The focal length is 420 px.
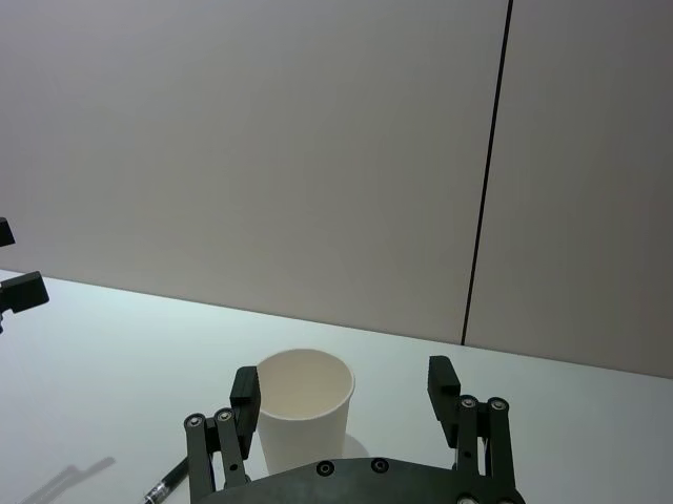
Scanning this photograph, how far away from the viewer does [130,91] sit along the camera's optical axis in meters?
0.57

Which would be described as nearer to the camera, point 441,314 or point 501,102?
point 501,102

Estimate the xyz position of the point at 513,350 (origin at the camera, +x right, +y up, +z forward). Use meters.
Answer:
(0.243, -0.134, 0.563)

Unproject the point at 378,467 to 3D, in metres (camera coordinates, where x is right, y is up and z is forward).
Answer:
(0.011, -0.054, 0.103)

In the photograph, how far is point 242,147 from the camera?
21.96 inches

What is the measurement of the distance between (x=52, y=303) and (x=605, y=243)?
81.4 centimetres

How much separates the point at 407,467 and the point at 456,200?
1.437 feet

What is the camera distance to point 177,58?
532 mm

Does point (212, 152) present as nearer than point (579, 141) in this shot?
No

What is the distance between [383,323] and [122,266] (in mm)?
463

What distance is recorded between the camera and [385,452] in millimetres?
435

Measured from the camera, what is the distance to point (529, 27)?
1.341 feet

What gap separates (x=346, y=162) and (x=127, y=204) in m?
0.37

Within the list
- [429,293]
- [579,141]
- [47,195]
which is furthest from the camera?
[47,195]

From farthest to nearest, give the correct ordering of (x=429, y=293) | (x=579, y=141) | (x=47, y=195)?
(x=47, y=195) > (x=429, y=293) > (x=579, y=141)

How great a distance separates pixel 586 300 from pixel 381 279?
0.842 ft

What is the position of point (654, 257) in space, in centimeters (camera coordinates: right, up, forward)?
(36.0, -0.6, 46.2)

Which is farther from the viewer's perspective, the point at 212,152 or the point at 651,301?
the point at 212,152

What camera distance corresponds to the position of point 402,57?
0.46 m

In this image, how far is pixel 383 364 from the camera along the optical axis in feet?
1.81

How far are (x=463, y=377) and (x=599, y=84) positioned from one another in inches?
14.29

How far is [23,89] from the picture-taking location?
618 millimetres

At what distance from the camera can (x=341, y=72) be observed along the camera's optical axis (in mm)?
481
